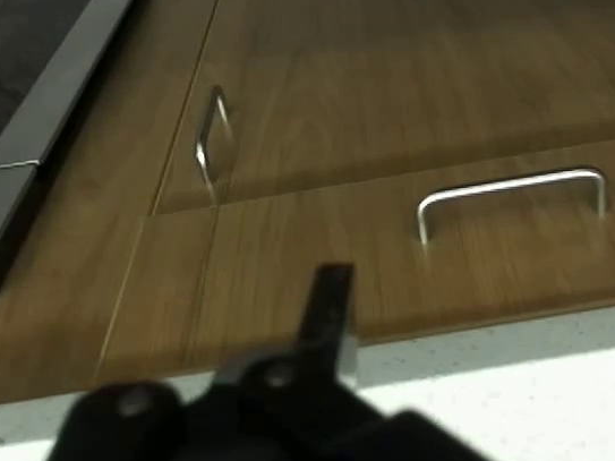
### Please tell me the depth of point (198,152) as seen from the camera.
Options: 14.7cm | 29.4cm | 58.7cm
58.7cm

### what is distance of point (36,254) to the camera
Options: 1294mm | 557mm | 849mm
557mm

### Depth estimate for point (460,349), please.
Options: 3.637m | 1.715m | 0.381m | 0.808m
0.381m

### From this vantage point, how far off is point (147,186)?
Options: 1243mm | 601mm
601mm

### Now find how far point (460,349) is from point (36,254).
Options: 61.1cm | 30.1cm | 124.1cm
30.1cm

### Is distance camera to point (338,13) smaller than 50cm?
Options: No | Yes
No

